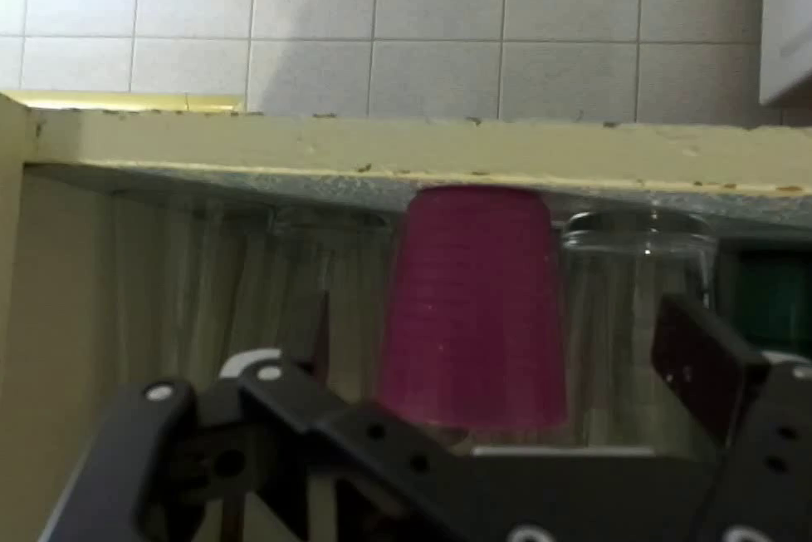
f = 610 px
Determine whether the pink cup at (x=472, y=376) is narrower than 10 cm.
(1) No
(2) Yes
(2) Yes
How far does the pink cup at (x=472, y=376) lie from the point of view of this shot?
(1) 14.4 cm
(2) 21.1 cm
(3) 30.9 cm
(2) 21.1 cm
